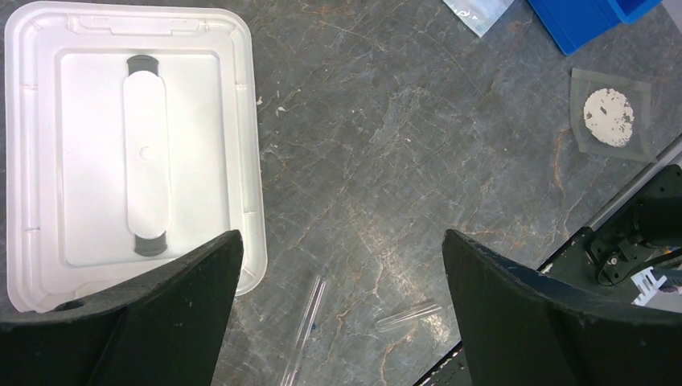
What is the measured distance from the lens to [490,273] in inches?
3.90

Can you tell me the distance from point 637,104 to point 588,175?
0.14 meters

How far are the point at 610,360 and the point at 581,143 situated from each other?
480 millimetres

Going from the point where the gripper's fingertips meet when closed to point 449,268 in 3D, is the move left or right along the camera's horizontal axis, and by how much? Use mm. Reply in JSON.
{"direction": "right", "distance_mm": 43}

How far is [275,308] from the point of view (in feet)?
1.17

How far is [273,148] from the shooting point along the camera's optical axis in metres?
0.37

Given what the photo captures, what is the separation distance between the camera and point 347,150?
39.1 cm

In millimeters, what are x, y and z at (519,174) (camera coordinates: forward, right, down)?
(437, 219, -25)

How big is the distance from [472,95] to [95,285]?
457 mm

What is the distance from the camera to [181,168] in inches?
13.69

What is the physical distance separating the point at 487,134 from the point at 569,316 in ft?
1.33

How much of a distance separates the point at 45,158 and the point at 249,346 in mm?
262

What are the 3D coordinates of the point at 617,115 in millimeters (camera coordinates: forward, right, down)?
(481, 379, -110)

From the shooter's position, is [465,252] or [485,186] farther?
[485,186]

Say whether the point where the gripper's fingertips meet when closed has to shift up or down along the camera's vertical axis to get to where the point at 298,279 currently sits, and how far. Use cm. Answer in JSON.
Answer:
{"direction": "down", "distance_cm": 7.1}

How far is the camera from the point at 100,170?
332 mm

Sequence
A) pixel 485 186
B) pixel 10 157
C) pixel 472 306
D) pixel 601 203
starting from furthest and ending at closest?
1. pixel 601 203
2. pixel 485 186
3. pixel 10 157
4. pixel 472 306

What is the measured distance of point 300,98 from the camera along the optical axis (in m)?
0.39

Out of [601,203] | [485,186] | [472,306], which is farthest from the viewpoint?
[601,203]

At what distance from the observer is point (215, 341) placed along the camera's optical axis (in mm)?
116

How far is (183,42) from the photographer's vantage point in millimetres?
356

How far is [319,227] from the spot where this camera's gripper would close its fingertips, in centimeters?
22.8

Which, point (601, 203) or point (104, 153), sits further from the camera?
point (601, 203)

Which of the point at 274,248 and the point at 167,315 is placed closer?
the point at 167,315

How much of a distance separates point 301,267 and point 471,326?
10.59 inches

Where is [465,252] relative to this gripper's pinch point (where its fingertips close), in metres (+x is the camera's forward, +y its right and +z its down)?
(-0.030, 0.043, 0.002)

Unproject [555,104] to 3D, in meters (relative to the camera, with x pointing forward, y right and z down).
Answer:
(0.461, 0.279, -0.120)
